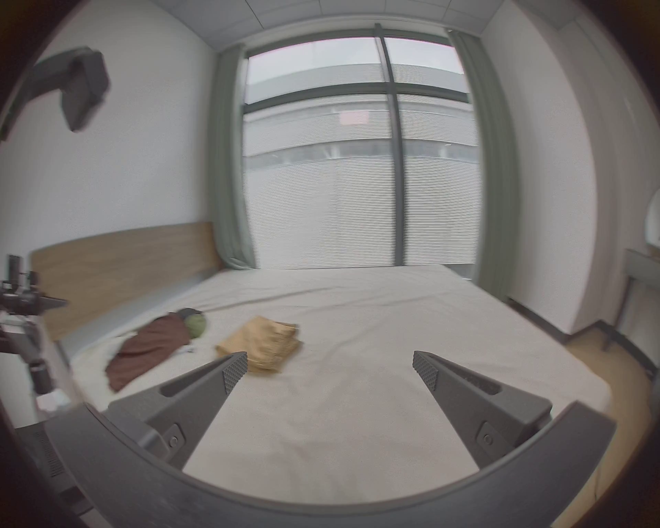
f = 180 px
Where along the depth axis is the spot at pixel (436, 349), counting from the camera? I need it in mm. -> 475mm
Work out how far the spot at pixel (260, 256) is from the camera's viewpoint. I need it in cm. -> 163.3cm
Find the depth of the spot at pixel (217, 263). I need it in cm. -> 147.5cm
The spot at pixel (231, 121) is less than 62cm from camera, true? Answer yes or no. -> no
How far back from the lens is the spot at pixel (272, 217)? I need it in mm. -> 1556mm
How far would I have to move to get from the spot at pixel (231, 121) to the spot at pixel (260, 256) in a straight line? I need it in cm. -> 129.6cm
